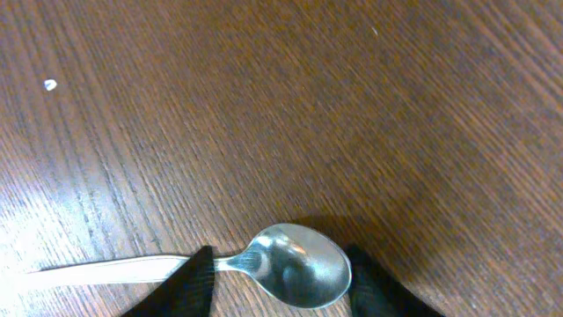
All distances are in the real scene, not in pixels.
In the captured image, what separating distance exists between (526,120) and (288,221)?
0.085 metres

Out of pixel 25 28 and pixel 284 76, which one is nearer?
pixel 284 76

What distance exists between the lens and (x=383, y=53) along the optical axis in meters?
0.101

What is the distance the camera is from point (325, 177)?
102 millimetres

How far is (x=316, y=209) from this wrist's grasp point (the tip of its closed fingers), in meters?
0.022

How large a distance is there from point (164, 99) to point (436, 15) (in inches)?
4.18

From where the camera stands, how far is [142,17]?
0.395 ft

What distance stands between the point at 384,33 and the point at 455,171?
5.4 centimetres

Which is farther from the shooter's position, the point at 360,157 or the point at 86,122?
the point at 86,122

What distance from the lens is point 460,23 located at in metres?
0.097

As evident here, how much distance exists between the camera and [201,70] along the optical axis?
11.4 cm

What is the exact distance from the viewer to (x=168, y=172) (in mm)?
114

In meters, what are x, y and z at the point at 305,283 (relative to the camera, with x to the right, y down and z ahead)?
(0.007, 0.040, 0.092)

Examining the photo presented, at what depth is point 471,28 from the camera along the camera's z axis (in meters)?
0.096

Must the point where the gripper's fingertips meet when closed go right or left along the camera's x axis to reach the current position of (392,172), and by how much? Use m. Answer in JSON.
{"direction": "right", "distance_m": 0.039}

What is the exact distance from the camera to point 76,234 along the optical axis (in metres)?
0.121

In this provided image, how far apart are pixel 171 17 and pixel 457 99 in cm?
11.4

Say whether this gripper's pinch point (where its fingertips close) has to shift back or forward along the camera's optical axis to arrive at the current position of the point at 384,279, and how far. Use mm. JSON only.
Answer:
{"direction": "back", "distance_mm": 27}

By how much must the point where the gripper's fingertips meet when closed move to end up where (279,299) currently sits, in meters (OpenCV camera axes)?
(0.000, 0.014, 0.002)

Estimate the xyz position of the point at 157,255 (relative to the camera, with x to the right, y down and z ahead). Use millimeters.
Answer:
(-50, 38, 113)

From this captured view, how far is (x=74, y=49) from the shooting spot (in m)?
0.126

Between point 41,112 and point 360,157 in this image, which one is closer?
point 360,157

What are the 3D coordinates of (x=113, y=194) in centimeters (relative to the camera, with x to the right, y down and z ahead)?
(-7.0, 1.5, 11.8)

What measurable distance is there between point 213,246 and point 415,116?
0.087 m

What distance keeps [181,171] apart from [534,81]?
12.7 cm
